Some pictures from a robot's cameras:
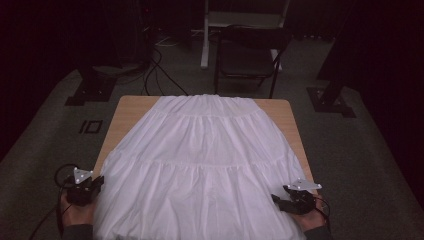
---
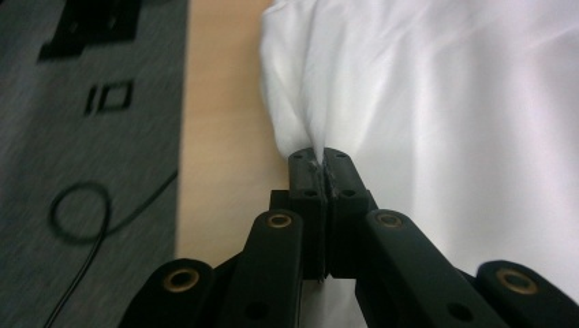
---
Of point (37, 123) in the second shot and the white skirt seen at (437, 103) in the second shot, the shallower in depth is the white skirt seen at (437, 103) in the second shot.
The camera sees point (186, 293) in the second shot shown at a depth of 5.3 centimeters.
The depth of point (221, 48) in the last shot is 19.9 centimeters.
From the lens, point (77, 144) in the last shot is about 92.9 centimeters away.
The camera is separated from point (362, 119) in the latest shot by 16.3 centimeters.
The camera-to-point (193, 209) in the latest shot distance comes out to 14.3 centimeters.
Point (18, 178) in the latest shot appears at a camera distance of 87.8 centimeters.
